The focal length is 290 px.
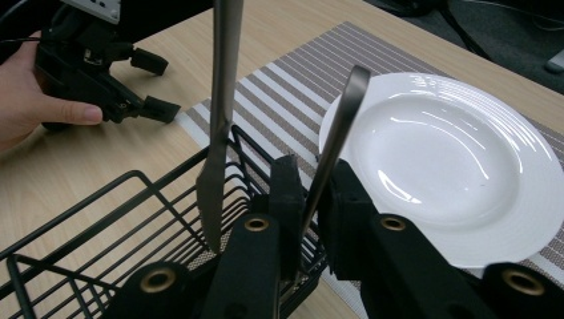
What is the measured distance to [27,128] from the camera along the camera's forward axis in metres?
0.265

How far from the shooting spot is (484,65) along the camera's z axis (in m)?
0.382

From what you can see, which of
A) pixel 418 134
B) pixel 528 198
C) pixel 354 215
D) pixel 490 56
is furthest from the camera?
pixel 490 56

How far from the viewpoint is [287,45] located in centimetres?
41.2

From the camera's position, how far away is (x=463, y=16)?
1535 millimetres

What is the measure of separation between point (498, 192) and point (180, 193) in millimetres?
296

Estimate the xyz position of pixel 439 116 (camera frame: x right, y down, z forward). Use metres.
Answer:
(0.170, -0.046, 0.310)

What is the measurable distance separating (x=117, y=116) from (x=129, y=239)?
116 millimetres

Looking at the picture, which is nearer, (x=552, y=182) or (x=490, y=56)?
(x=552, y=182)

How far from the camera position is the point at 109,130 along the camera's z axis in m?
0.329

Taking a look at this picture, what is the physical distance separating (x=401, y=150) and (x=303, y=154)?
0.326ft

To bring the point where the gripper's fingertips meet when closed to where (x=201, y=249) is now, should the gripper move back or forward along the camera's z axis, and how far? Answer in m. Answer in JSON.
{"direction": "forward", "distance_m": 0.129}

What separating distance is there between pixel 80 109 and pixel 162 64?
132 millimetres

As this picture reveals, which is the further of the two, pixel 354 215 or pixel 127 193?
pixel 127 193

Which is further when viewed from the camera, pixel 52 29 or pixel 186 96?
pixel 186 96

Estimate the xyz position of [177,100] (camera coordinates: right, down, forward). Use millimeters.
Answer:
(-128, -73, 356)

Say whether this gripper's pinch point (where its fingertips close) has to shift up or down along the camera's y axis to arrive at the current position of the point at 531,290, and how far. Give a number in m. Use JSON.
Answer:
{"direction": "down", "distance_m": 0.017}

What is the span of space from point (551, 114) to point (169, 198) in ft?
1.419

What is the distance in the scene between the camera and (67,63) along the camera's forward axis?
25.5 centimetres

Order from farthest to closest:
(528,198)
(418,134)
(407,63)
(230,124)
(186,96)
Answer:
1. (407,63)
2. (186,96)
3. (418,134)
4. (528,198)
5. (230,124)

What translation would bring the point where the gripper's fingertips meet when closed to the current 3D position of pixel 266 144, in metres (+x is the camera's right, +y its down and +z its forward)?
(-0.025, -0.023, 0.202)

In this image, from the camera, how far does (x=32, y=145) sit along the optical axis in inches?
12.50

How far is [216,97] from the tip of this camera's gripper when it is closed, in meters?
0.053

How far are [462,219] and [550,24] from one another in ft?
6.139

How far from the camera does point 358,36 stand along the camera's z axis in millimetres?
421

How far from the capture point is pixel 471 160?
286 mm

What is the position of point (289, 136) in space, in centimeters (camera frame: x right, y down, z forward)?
(0.9, -2.5, 32.0)
